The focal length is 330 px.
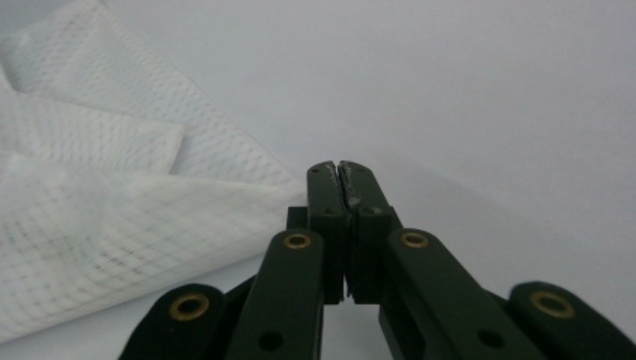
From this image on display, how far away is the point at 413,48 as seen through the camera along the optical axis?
0.597 feet

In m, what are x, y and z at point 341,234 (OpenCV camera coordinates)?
(0.006, 0.013, 0.078)

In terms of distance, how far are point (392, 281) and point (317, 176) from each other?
1.49 inches

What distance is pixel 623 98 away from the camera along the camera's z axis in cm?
14.6

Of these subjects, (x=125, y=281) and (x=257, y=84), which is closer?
(x=125, y=281)

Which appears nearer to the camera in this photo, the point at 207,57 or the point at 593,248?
the point at 593,248

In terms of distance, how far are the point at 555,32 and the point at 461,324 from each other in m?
0.18

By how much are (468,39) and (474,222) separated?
0.10 m

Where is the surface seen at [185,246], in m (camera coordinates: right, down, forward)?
(-0.056, 0.028, 0.137)

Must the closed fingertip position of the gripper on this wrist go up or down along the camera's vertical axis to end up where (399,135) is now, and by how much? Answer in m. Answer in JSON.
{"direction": "up", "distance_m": 0.028}

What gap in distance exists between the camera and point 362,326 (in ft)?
0.41

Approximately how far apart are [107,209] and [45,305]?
0.159ft

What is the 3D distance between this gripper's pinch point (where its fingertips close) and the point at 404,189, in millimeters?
47

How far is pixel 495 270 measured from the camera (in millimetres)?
126

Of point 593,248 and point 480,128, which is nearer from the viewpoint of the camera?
point 593,248

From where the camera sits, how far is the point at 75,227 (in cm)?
16.4

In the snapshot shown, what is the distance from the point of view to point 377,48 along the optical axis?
0.19 m

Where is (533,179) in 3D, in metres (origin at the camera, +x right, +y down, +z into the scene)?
(0.092, 0.000, 0.139)

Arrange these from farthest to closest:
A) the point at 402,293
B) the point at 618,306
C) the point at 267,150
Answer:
the point at 267,150 → the point at 618,306 → the point at 402,293

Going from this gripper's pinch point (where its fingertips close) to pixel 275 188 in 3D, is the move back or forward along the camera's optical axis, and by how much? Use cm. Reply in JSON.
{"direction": "forward", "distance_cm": 3.4}

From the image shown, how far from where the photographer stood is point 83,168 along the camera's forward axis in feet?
0.59

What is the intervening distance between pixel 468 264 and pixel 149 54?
9.03 inches

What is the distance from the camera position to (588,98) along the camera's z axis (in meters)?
0.15

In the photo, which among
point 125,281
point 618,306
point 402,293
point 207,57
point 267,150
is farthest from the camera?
point 207,57

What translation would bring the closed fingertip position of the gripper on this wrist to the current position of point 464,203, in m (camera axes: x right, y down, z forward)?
(0.054, 0.004, 0.028)

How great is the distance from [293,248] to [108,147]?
0.17 metres

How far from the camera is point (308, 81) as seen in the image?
18.6cm
